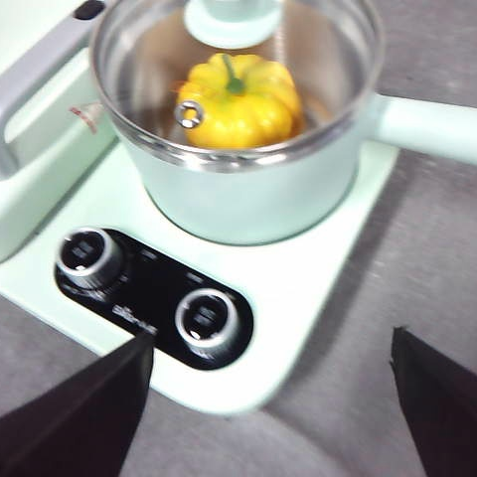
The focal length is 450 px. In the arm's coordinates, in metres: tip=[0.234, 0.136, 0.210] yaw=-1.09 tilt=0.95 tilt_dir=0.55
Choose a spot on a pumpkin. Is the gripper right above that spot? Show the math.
Pumpkin: pixel (240, 99)
Where the gripper would land: (298, 446)
Offset right in the image: about -0.026 m
Offset up in the image: about 0.178 m
Image right, in the arm's axes = (cos(yaw), sin(yaw)) = (cos(-1.09), sin(-1.09)) = (0.462, -0.887)
Image up, in the arm's axes = (-sin(yaw), cos(yaw)) = (0.887, 0.462)
Move = offset right * image right + offset up * image up = -0.026 * (0.462, -0.887) + 0.178 * (0.887, 0.462) = (0.146, 0.105) m
New position = tip + move = (0.234, 0.136) + (0.146, 0.105) = (0.380, 0.241) m
Length of the move = sqrt(0.146^2 + 0.105^2) = 0.180 m
Lined up (within 0.02 m)? 0.180 >= 0.02, so no
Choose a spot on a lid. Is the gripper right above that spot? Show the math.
Lid: pixel (233, 76)
Where the gripper would land: (298, 446)
Offset right in the image: about -0.030 m
Offset up in the image: about 0.191 m
Image right, in the arm's axes = (cos(yaw), sin(yaw)) = (cos(-1.09), sin(-1.09)) = (0.462, -0.887)
Image up, in the arm's axes = (-sin(yaw), cos(yaw)) = (0.887, 0.462)
Move = offset right * image right + offset up * image up = -0.030 * (0.462, -0.887) + 0.191 * (0.887, 0.462) = (0.156, 0.115) m
New position = tip + move = (0.234, 0.136) + (0.156, 0.115) = (0.390, 0.251) m
Length of the move = sqrt(0.156^2 + 0.115^2) = 0.194 m
Lined up (within 0.02 m)? 0.194 >= 0.02, so no
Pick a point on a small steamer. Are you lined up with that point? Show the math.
Small steamer: pixel (252, 189)
Where the gripper would land: (298, 446)
Offset right in the image: about -0.016 m
Offset up in the image: about 0.103 m
Image right, in the arm's axes = (cos(yaw), sin(yaw)) = (cos(-1.09), sin(-1.09)) = (0.462, -0.887)
Image up, in the arm's axes = (-sin(yaw), cos(yaw)) = (0.887, 0.462)
Move = offset right * image right + offset up * image up = -0.016 * (0.462, -0.887) + 0.103 * (0.887, 0.462) = (0.084, 0.062) m
New position = tip + move = (0.234, 0.136) + (0.084, 0.062) = (0.318, 0.198) m
Length of the move = sqrt(0.084^2 + 0.062^2) = 0.104 m
Lined up (within 0.02 m)? 0.104 >= 0.02, so no
